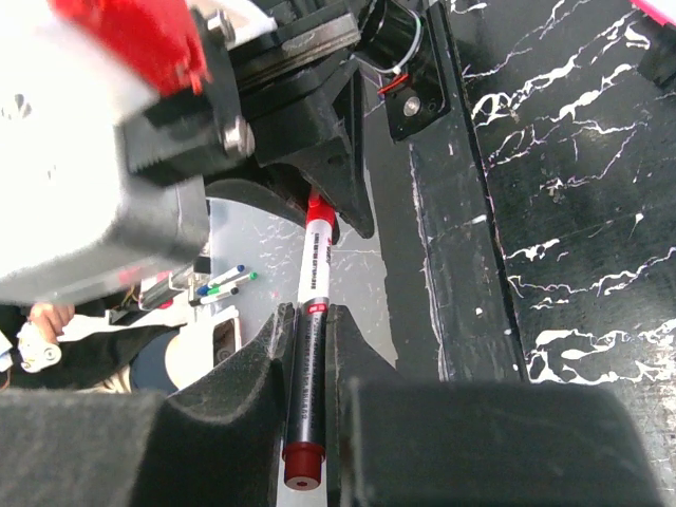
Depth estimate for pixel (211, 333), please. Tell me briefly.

In camera coordinates, pixel (211, 333) has a depth of 700 mm.

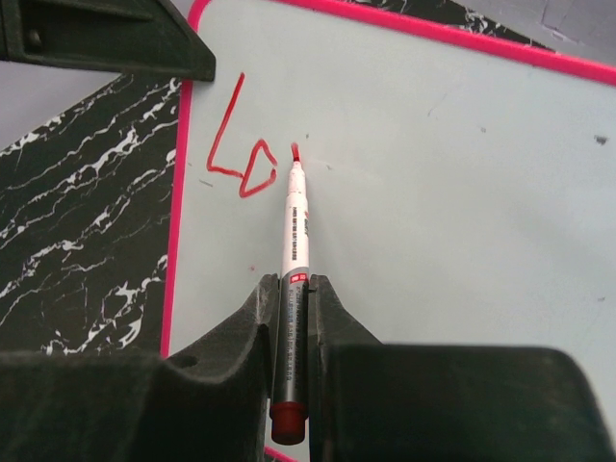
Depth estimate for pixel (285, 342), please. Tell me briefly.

In camera coordinates, pixel (285, 342) has a depth of 111 mm.

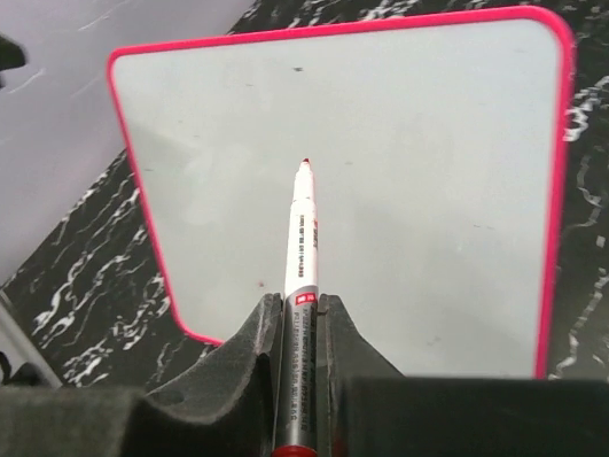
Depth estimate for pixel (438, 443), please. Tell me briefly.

In camera coordinates, pixel (438, 443) has a depth of 31 mm.

